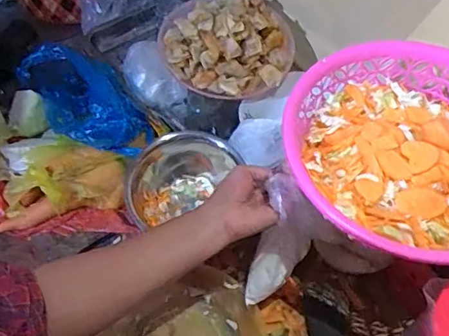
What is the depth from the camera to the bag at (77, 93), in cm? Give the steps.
Opposite edges: (45, 43), (128, 157)
True span parallel to the image plane ~ 23.6 cm
Apparent span = sqrt((128 - 45)**2 + (157 - 43)**2) = 141 px
Focal length ~ 480 px
Depth = focal length * true span / apparent span = 480 * 23.6 / 141 = 80.3 cm
